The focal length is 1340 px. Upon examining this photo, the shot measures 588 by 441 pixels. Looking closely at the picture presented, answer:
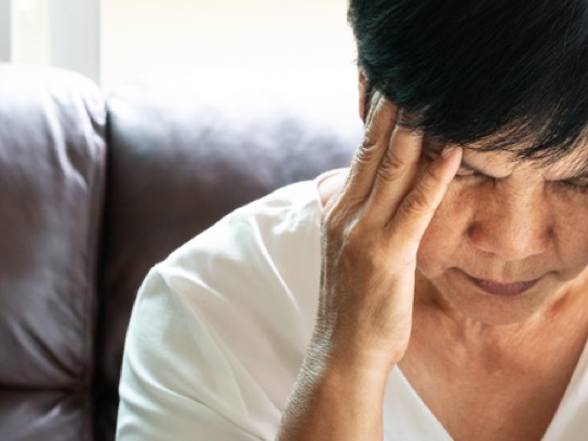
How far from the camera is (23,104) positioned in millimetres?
1811

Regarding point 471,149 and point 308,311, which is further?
point 308,311

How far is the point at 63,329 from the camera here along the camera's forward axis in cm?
175

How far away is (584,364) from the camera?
4.22 feet

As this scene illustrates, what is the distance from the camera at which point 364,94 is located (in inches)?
46.0

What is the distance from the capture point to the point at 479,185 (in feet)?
3.57

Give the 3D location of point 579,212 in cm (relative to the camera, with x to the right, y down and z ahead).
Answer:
(24, -1, 110)

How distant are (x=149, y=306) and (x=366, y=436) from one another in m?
0.31

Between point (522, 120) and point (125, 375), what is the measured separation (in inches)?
20.2

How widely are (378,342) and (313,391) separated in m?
0.07

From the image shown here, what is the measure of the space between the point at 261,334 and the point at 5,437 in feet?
1.79

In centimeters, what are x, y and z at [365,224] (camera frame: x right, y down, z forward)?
(6, 0, 111)

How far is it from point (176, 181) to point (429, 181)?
2.51ft

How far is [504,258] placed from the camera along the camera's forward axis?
1111mm

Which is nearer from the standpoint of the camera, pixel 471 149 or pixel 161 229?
pixel 471 149

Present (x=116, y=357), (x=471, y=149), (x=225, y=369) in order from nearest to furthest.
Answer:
(x=471, y=149)
(x=225, y=369)
(x=116, y=357)

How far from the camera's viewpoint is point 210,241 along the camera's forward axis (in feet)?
4.44

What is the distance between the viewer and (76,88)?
1870mm

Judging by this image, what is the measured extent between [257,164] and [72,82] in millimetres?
300

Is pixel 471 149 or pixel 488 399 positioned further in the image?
pixel 488 399

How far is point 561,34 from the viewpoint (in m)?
0.98

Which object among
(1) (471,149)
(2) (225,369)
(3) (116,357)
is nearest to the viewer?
(1) (471,149)

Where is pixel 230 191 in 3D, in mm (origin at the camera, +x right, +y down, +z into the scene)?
(-82, -37, 1764)
